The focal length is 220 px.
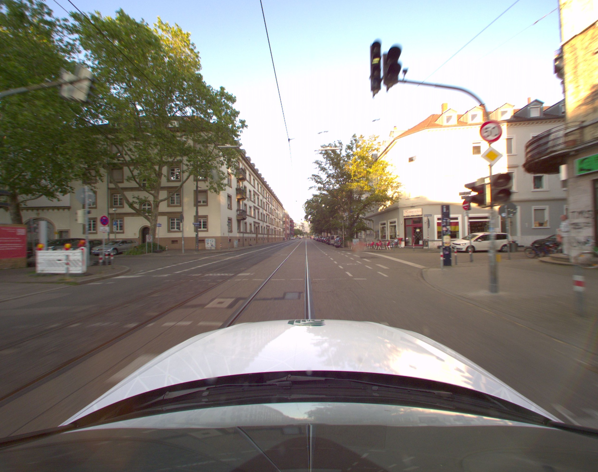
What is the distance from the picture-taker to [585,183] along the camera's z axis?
8.29 meters

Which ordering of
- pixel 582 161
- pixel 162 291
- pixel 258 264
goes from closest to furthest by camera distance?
pixel 162 291 → pixel 582 161 → pixel 258 264

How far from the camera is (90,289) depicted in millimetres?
7313

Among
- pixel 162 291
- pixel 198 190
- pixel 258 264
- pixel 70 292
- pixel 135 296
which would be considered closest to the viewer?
pixel 135 296

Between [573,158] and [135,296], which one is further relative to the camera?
[573,158]

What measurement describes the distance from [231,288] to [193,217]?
24.5 m

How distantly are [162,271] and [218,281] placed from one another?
4881mm

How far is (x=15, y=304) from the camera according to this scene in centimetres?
589

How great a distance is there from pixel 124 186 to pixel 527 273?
121 feet

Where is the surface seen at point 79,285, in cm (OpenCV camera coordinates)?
(-808, 182, 807)

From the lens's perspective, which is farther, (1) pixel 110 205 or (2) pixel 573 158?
(1) pixel 110 205

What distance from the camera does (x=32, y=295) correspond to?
6.91 m

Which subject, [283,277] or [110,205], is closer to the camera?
[283,277]

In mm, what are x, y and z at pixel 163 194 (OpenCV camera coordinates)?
(-17395, -4930, 27939)

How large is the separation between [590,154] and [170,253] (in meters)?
27.8

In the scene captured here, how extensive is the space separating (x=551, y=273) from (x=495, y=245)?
13804 millimetres

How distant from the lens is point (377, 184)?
2441cm

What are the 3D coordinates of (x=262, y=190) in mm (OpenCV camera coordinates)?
(-10084, -10707, 55093)

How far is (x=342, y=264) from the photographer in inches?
474

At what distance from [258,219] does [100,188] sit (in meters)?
26.7

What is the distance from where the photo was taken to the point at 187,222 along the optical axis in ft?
91.5

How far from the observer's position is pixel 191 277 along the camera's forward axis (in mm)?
8975

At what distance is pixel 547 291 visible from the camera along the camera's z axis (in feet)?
18.1
